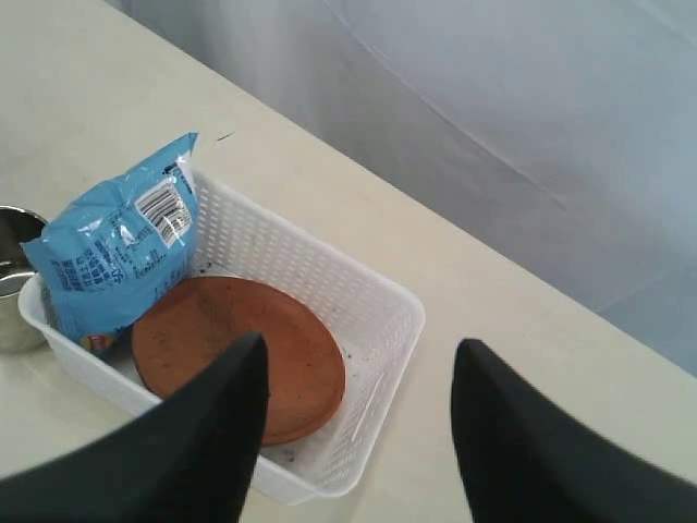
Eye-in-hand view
How far away from the viewer does the brown plate @ [292, 365] sit? -> About 38.8 cm
Is the spot at pixel [167, 31] nearer the camera than the basket @ [327, 279] is? -> Nope
Which one's further back, the spot at pixel [525, 206] or the spot at pixel [94, 372]? -> The spot at pixel [525, 206]
How much distance separates the camera from the spot at pixel [659, 167]? -> About 71.3 cm
If I'm looking through this camera, how far away is the spot at pixel [442, 219]? -> About 56.2 cm
Is the spot at pixel [222, 99] less than 100 cm from the camera? -> Yep
